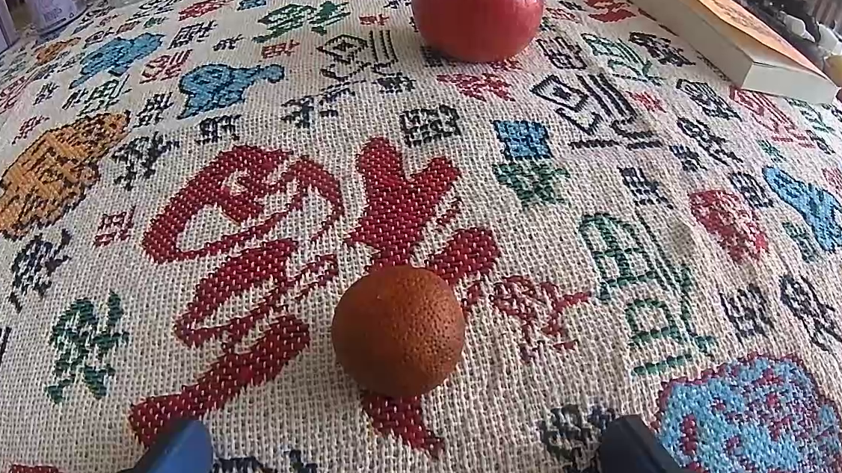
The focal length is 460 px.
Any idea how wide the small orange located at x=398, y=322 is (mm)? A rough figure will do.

A grasp on the small orange located at x=398, y=322 requires a jaw opening of about 32 mm.

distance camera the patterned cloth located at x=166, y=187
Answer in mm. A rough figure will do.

The camera depth at the patterned cloth located at x=166, y=187 is 165 mm.

